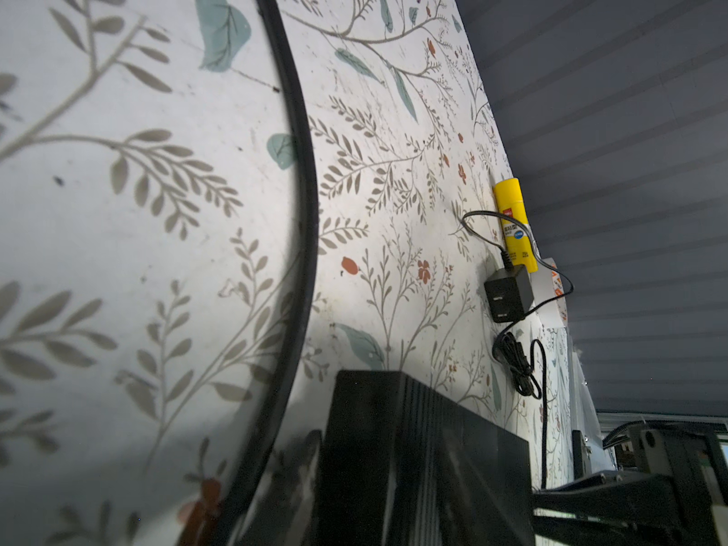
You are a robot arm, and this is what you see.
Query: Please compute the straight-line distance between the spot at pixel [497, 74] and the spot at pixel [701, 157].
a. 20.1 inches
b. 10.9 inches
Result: b. 10.9 inches
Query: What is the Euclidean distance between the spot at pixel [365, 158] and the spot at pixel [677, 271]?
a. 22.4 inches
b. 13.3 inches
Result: a. 22.4 inches
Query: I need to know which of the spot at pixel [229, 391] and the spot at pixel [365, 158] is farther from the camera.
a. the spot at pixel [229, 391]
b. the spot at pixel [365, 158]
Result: b. the spot at pixel [365, 158]
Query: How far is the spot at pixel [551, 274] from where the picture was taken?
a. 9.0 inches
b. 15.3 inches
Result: b. 15.3 inches
